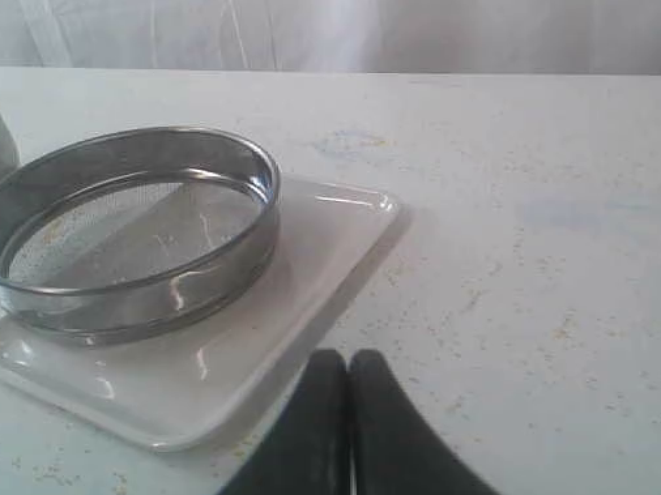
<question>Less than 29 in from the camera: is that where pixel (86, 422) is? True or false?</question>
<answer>true</answer>
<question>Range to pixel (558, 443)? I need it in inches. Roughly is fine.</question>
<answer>12 in</answer>
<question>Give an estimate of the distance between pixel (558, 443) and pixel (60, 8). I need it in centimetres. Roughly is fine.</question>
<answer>94 cm</answer>
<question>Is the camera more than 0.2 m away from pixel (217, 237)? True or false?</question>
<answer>true</answer>
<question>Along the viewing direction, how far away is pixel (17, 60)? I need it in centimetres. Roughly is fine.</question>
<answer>106 cm</answer>
